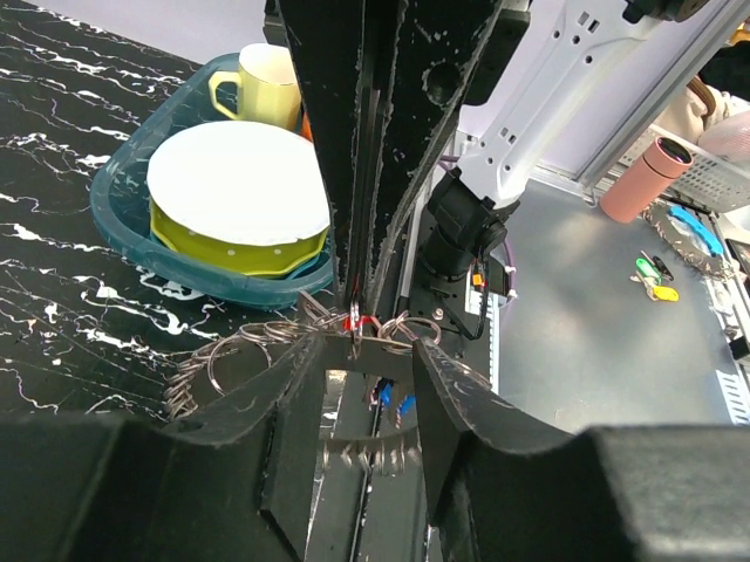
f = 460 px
(1) Hit the blue tub near (118, 224) sideways toward the farthest side edge of the frame. Which way is that, right or left?
Solution: Right.
(2) If this photo were printed across a two-page spread, which page would the yellow bowl near (224, 251) be on, right or left?
Solution: Left.
